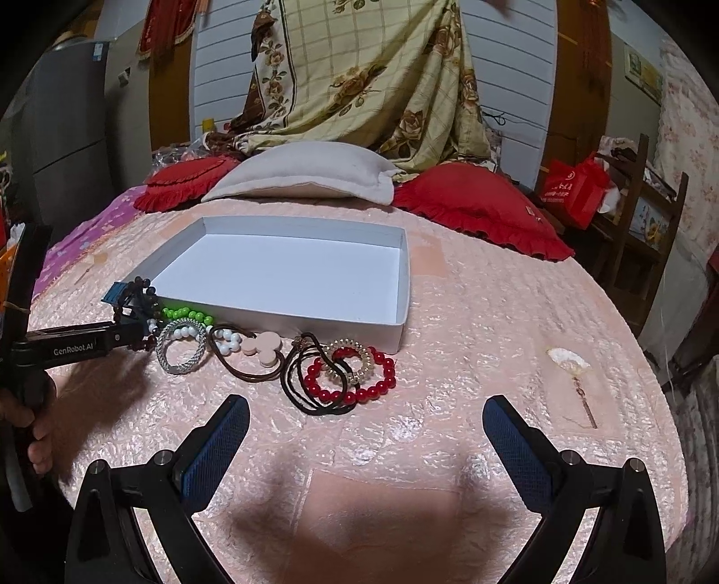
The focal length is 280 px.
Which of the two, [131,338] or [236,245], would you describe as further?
[236,245]

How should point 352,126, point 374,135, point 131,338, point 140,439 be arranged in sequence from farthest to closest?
1. point 374,135
2. point 352,126
3. point 131,338
4. point 140,439

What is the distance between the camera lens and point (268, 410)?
18.7cm

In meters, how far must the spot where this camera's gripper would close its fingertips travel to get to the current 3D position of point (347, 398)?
0.07

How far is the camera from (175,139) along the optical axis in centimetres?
101.2

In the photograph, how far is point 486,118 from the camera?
2.854 feet

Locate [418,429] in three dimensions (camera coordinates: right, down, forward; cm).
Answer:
(4.0, 7.8, 18.3)

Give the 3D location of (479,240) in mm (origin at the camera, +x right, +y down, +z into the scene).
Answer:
(210, -141, 451)

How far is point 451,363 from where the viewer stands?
0.760 ft

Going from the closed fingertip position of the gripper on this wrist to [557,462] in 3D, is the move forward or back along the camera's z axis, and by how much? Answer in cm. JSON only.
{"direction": "back", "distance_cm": 7.1}

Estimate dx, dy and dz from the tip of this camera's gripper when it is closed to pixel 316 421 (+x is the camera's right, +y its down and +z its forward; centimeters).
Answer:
(-3.3, 3.5, 5.6)

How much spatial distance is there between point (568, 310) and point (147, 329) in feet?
1.72

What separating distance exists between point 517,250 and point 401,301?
321mm

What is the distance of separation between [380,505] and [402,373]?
0.11 metres

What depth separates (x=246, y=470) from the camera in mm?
149

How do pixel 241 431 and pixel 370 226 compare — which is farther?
pixel 370 226

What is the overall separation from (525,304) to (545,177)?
114.1cm

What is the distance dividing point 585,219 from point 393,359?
1.05 meters

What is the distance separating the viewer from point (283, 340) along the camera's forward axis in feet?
0.80

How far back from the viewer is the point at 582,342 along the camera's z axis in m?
0.27

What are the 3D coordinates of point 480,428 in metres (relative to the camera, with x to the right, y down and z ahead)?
(0.089, 0.082, 0.184)

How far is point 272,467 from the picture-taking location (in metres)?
0.15

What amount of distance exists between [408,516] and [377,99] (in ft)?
3.53

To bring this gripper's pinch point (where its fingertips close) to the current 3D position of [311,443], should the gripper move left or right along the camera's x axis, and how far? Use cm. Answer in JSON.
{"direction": "left", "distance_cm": 3.5}

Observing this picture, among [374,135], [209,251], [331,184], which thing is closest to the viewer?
[209,251]

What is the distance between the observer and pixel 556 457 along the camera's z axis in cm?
6.0

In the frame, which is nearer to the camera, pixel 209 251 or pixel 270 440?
pixel 270 440
